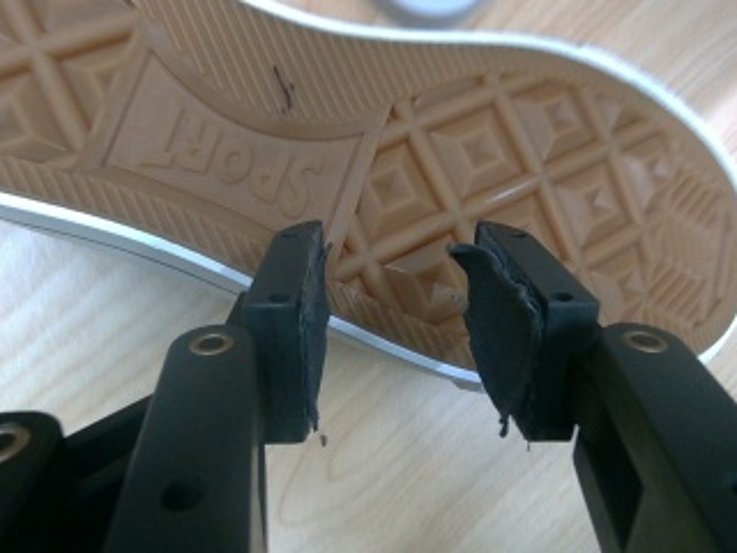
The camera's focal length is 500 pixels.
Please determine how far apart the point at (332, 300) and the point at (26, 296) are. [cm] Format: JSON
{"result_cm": 10.8}
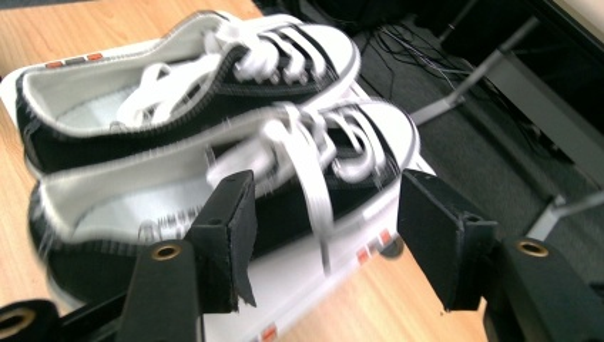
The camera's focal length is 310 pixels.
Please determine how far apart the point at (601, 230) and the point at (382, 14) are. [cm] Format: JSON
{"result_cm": 161.1}
